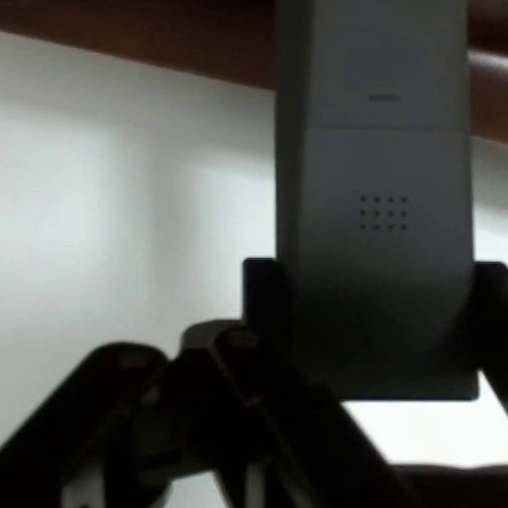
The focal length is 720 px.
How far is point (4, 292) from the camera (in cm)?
39.3
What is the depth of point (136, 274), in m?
0.397
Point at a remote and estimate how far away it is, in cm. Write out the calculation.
Location: (385, 163)
Endpoints: (275, 132), (469, 128)
Size in the image = sqrt((469 - 275)^2 + (132 - 128)^2) = 194 px
Physical size ≈ 4.3 cm
Distance = focal length * physical size / size in the image = 720 * 4.3 / 194 = 16.0 cm
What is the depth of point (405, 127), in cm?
15.9
